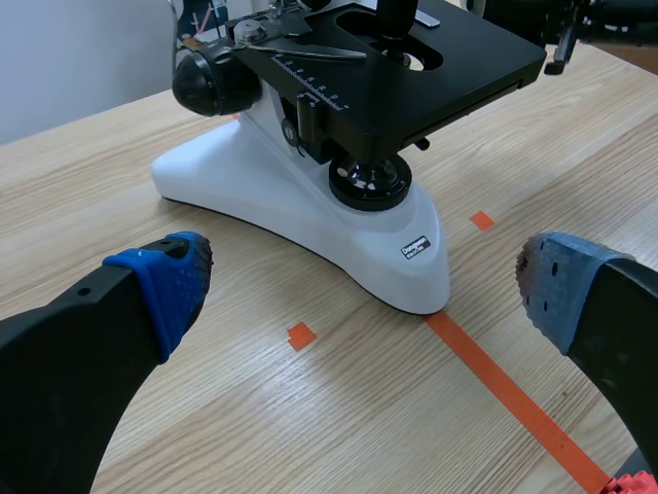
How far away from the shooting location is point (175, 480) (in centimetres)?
25.6

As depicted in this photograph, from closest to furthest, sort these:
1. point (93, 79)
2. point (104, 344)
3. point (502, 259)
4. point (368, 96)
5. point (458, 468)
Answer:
point (104, 344), point (368, 96), point (458, 468), point (502, 259), point (93, 79)

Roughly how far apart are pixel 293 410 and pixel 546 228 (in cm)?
29.3

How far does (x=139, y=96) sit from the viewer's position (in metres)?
1.307

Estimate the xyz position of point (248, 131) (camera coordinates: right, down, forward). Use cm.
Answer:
(-7.6, -11.1, 36.2)

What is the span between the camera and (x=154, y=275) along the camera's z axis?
3.58 inches

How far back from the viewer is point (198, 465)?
26.2 centimetres

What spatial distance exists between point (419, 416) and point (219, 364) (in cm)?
15.1

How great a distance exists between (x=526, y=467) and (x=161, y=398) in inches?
10.03

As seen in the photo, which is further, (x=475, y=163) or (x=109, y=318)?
(x=475, y=163)

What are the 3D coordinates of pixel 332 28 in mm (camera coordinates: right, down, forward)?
(0, -140, 248)

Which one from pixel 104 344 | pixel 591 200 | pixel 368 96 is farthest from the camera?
pixel 591 200

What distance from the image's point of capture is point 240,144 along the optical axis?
1.190ft

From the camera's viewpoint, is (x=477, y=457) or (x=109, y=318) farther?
(x=477, y=457)

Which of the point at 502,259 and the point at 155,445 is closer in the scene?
the point at 155,445

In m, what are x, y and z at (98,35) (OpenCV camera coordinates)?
(-0.656, -0.613, 1.119)

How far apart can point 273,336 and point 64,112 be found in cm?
117.3

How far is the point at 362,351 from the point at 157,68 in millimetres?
1350

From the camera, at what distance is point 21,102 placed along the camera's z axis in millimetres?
1030

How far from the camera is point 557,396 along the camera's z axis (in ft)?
0.968

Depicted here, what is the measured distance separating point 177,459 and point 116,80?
129.2cm

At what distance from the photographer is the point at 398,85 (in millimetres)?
214

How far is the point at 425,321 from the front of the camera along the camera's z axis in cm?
32.9
